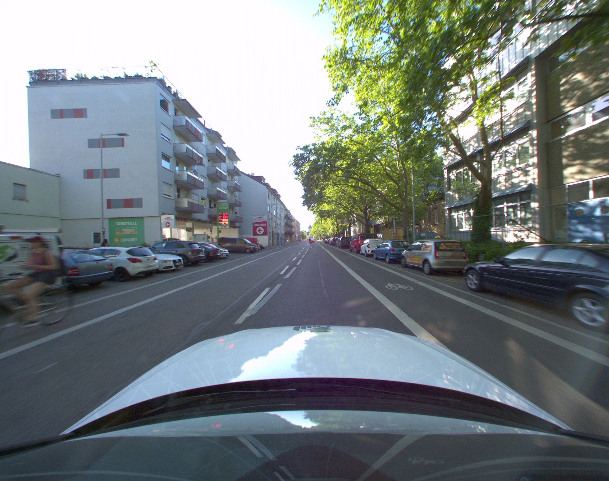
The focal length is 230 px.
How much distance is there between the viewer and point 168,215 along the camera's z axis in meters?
21.3

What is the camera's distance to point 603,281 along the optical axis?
3653 millimetres

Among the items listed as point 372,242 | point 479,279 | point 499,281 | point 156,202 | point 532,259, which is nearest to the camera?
point 532,259

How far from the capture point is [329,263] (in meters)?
13.1

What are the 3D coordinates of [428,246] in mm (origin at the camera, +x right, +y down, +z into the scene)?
(5005, 312, 9504)

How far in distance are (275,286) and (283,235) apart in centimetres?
6306

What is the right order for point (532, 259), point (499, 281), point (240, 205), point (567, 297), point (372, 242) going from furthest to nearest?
1. point (240, 205)
2. point (372, 242)
3. point (499, 281)
4. point (532, 259)
5. point (567, 297)

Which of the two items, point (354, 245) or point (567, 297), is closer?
point (567, 297)

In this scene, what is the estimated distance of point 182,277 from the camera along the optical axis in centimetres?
1031

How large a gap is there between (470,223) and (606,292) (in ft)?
34.7

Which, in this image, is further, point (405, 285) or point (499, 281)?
point (405, 285)

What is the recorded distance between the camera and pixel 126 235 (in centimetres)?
2131

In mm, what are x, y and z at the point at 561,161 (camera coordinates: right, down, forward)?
(13830, -4193, 12483)

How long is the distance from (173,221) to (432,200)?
52989 mm

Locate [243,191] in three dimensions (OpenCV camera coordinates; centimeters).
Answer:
(-1332, -970, 4681)

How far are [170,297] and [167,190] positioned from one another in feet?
66.1

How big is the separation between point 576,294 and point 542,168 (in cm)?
1373

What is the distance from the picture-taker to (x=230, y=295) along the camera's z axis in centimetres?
626

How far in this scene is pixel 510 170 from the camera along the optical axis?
15.0 metres

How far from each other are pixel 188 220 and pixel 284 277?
75.7 ft

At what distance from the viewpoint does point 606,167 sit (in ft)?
34.8

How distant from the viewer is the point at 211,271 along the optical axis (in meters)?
11.4

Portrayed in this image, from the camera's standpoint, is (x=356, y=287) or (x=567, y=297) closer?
(x=567, y=297)
